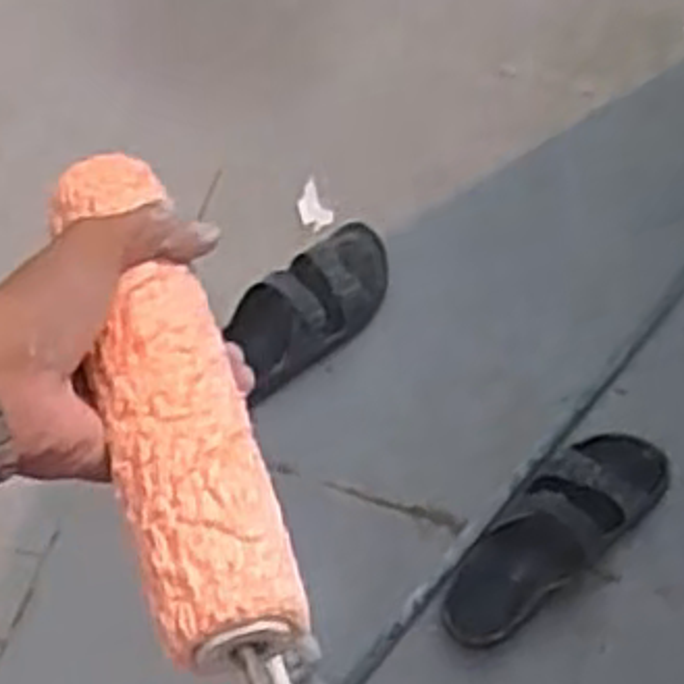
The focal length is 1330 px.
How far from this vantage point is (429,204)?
5.340ft

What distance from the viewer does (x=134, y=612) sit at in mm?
1414

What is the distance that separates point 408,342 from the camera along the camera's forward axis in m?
1.535

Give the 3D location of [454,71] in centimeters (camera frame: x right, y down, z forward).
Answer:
(14.5, -34.9, 173.1)

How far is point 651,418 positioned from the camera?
1.485 meters

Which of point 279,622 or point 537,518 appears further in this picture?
point 537,518

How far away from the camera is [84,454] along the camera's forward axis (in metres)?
0.504

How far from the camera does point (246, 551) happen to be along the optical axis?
18.78 inches

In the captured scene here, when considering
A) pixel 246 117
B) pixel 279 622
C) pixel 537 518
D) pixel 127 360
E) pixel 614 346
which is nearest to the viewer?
pixel 279 622

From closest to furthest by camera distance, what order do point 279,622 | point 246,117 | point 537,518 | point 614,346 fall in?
point 279,622, point 537,518, point 614,346, point 246,117

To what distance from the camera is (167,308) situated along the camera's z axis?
1.744ft

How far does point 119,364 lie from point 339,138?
119.1 cm

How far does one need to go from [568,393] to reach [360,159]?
40.3cm

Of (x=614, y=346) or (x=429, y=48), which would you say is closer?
(x=614, y=346)

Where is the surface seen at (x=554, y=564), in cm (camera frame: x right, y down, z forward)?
(21.9, 23.0, 137.9)

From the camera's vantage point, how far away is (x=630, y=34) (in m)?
1.720

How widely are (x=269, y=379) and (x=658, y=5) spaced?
714mm

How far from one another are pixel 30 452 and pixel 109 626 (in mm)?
964

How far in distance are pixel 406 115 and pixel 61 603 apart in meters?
0.737

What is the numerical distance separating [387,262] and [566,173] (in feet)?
0.856

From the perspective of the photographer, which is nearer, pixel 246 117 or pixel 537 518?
pixel 537 518

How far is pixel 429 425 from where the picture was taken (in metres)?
1.489

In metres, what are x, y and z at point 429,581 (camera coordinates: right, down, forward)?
(0.091, 0.250, 1.393)
